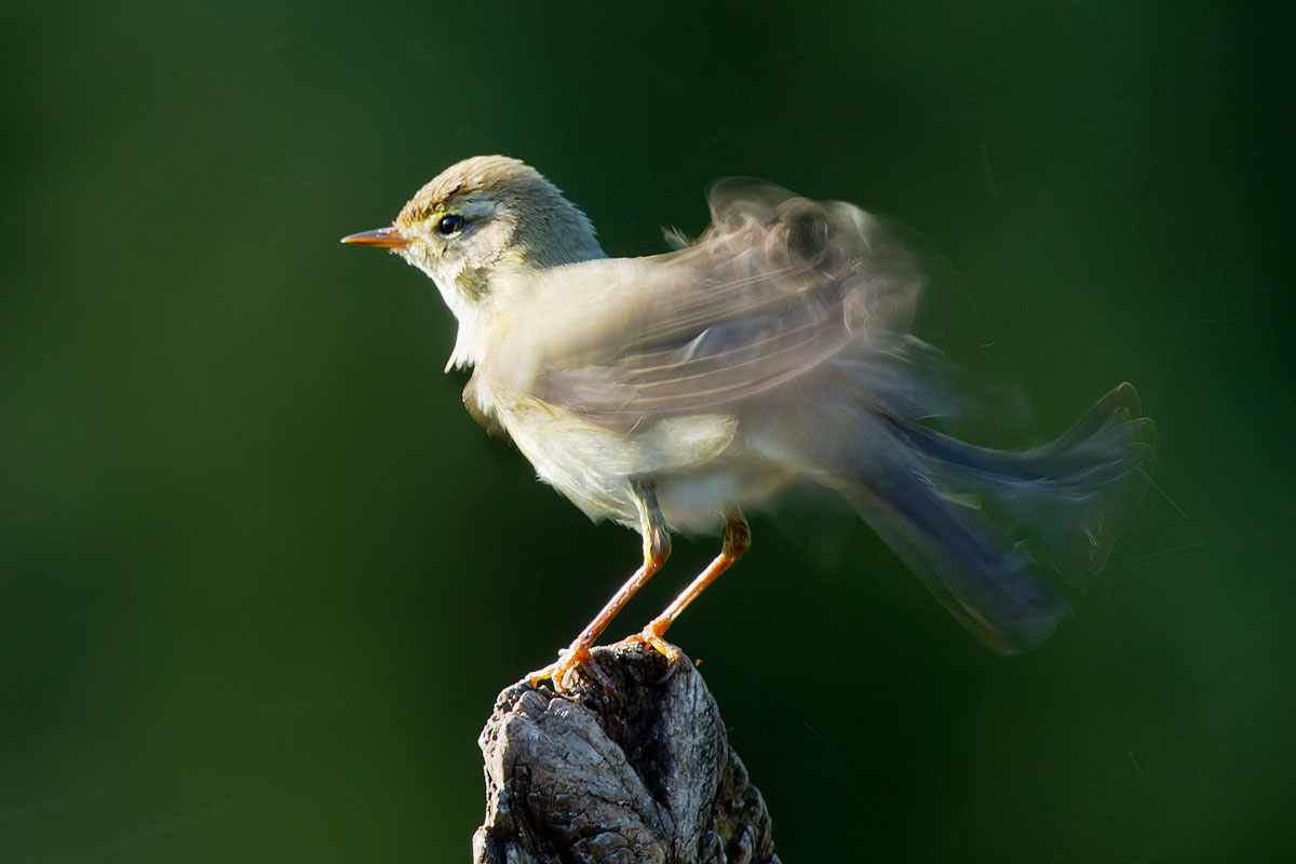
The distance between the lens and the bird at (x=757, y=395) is 0.233 m.
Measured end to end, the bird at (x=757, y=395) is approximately 0.112 m.
